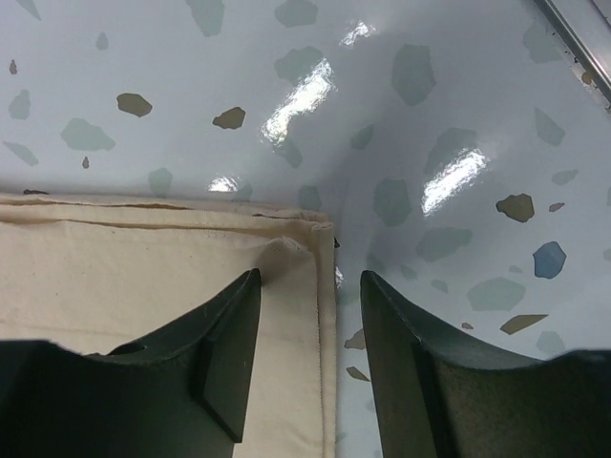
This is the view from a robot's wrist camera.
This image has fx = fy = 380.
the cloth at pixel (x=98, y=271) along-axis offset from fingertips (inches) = 0.6
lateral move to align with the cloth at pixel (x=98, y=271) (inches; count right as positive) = -3.9
